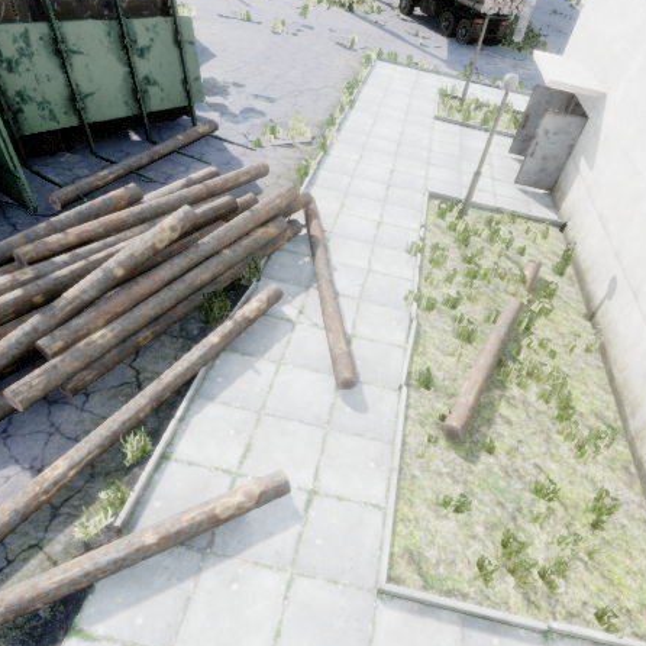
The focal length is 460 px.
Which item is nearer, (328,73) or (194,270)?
(194,270)

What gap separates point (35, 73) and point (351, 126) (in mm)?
8548

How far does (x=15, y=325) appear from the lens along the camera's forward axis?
6.75 meters

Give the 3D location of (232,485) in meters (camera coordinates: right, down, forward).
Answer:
(-1.12, 2.08, 6.03)

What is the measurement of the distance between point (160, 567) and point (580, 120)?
13.7 metres

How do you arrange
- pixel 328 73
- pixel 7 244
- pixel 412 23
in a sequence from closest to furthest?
1. pixel 7 244
2. pixel 328 73
3. pixel 412 23

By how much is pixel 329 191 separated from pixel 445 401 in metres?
6.68

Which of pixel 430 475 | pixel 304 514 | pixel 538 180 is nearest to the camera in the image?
pixel 304 514

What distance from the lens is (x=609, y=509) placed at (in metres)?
6.03

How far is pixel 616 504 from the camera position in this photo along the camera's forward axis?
5934 millimetres

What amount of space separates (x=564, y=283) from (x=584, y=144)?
4.38 meters

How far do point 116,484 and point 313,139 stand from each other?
11458 mm

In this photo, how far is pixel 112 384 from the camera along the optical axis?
22.9 ft

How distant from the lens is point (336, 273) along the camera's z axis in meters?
9.41

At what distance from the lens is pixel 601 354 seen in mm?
8546

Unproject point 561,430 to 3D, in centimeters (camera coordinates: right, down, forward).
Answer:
(380, 171, 704)

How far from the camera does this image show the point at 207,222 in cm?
887

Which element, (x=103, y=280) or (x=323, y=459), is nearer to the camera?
(x=323, y=459)

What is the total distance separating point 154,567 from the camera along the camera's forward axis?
5284 millimetres

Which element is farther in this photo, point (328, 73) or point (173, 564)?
point (328, 73)

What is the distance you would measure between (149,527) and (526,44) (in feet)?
114

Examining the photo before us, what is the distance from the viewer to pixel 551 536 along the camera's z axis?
5909mm

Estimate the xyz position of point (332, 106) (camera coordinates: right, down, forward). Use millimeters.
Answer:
(410, -7539, 16217)
